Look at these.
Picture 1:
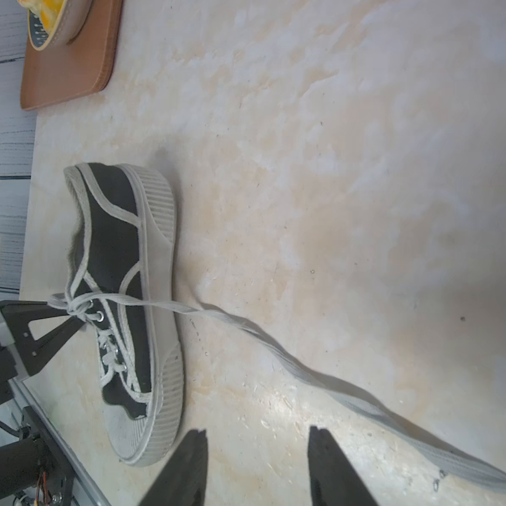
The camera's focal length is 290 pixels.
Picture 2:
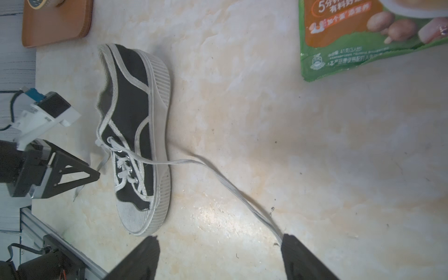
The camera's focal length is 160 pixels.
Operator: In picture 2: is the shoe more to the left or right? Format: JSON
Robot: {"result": "left"}
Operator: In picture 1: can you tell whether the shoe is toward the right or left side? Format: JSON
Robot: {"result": "left"}
